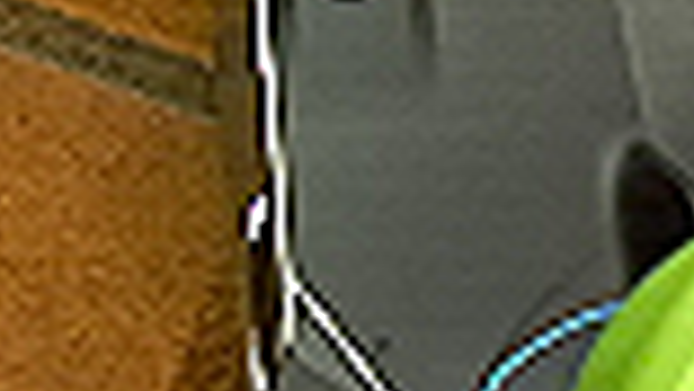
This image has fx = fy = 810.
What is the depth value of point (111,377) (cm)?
Roughly 70.6 cm.
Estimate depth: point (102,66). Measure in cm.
Roughly 72.1 cm.
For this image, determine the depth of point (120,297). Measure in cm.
Roughly 71.1 cm.
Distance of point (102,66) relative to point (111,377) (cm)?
Roughly 26.9 cm.
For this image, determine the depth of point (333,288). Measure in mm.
Roughly 416 mm.
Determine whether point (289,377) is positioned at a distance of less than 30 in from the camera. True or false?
True.
